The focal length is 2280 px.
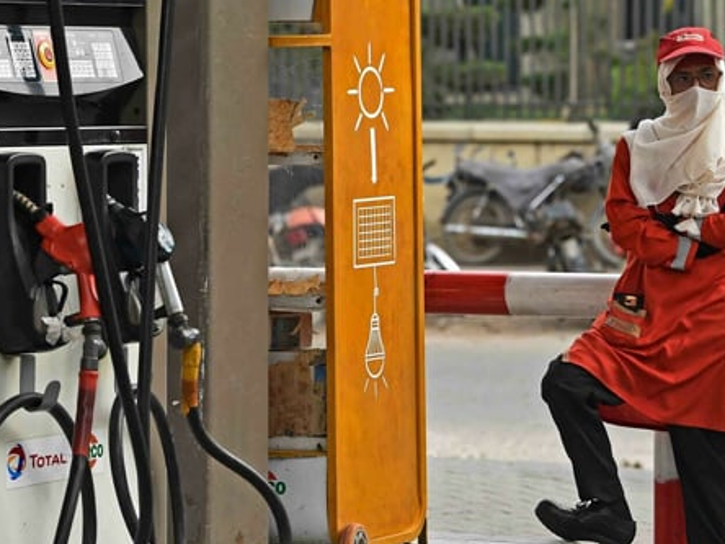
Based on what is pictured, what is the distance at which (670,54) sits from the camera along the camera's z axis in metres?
6.34

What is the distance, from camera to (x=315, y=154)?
600cm

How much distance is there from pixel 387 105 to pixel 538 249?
44.7ft

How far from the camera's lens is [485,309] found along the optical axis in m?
6.86

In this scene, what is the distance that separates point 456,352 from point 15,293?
39.7 feet

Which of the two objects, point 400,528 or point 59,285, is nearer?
point 59,285

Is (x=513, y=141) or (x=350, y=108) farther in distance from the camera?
(x=513, y=141)

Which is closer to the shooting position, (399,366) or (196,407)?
(196,407)

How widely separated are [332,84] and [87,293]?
117 centimetres

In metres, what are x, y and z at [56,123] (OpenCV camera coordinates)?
(-0.69, -0.33, 5.10)

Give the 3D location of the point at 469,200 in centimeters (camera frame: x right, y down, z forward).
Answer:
(93, -63, 1992)

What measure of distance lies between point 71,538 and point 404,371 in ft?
4.47

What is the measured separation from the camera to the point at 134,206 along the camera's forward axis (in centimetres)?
528

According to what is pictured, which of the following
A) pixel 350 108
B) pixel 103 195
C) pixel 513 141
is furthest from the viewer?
pixel 513 141

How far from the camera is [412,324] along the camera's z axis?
6.32 meters

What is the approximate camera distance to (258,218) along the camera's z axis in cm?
579

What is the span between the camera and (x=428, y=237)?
2011 centimetres

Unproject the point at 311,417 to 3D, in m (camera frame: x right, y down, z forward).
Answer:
(-0.14, 0.39, 6.08)

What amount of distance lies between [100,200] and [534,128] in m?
16.6

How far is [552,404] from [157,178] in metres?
1.84

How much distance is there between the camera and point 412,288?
6.32m

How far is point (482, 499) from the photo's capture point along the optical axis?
9.42 meters

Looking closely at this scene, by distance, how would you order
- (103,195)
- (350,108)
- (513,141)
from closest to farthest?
1. (103,195)
2. (350,108)
3. (513,141)
